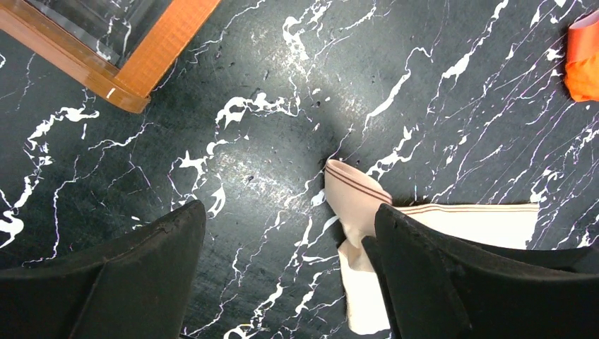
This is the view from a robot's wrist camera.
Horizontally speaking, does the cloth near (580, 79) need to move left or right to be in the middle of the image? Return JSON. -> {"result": "left"}
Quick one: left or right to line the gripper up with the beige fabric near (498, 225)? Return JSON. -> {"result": "right"}
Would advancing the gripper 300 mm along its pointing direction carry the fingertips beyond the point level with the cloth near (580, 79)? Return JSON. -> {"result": true}
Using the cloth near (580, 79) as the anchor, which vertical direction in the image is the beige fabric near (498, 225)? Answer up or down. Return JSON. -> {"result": "down"}
